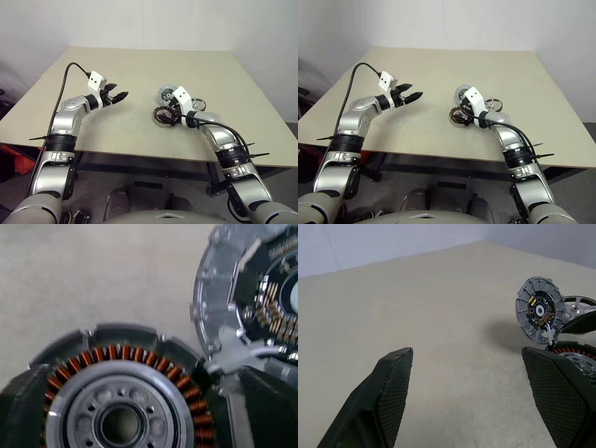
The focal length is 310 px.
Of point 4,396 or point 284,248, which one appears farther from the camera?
point 284,248

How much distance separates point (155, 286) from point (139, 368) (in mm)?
71

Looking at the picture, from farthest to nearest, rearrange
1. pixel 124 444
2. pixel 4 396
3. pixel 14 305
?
pixel 14 305 > pixel 124 444 > pixel 4 396

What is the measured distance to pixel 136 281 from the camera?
177 mm

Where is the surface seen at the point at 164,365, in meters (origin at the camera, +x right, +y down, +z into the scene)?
(0.006, 0.011, 0.120)

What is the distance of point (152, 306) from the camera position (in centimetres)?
16.8

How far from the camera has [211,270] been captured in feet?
0.40

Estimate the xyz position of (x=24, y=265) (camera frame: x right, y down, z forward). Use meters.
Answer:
(-0.074, -0.042, 0.174)

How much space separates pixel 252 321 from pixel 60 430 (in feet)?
0.26

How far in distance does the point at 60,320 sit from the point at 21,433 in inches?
3.70

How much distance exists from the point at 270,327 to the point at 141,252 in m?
0.10

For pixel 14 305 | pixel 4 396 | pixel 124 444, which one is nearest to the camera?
pixel 4 396

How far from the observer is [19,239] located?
0.607 ft

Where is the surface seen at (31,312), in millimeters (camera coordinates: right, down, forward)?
(-63, -13, 157)

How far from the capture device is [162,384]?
116 mm

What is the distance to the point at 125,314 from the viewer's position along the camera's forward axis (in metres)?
0.16

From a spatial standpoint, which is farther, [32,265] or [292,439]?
[32,265]

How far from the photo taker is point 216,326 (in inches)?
4.76

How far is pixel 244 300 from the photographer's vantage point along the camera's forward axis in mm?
119

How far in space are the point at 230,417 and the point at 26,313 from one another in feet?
0.36

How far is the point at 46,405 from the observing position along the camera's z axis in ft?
0.36

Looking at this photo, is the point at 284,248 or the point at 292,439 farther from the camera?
the point at 284,248

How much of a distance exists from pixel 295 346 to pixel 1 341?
0.423 feet
